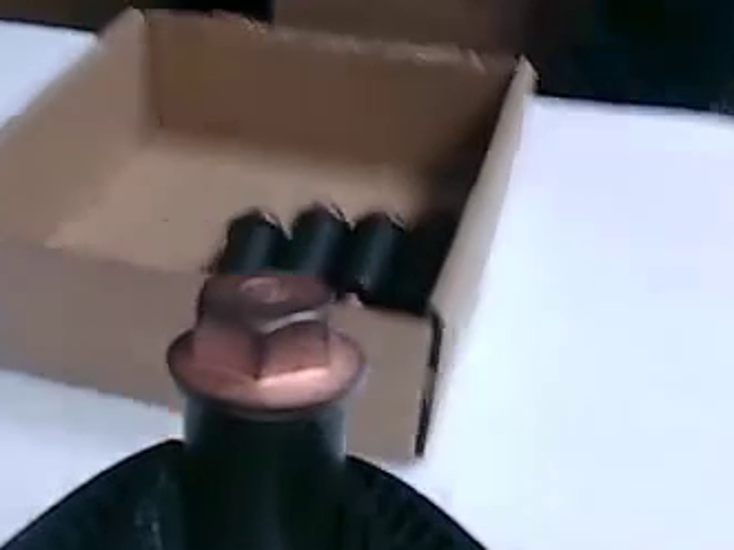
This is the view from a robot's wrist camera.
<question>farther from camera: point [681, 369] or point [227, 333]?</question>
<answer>That's point [681, 369].</answer>
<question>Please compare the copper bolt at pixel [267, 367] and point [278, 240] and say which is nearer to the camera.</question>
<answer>I'd say the copper bolt at pixel [267, 367].</answer>
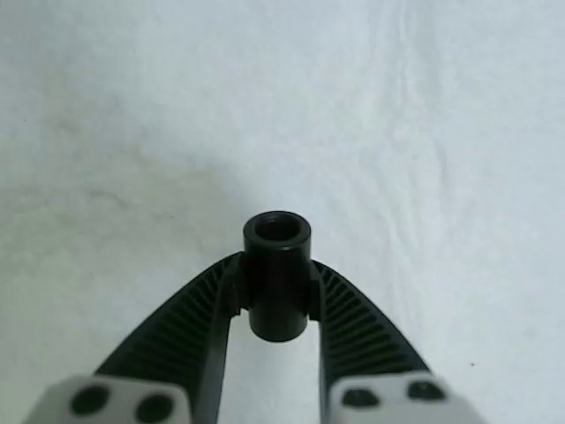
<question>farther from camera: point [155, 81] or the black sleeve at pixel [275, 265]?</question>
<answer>That's point [155, 81].</answer>
